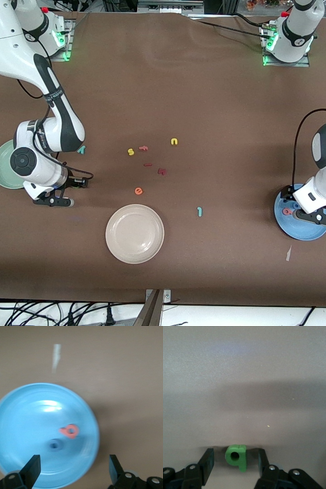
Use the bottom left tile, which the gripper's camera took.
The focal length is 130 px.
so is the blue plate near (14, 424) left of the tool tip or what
Yes

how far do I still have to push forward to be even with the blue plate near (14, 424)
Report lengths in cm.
Around 8.6 centimetres

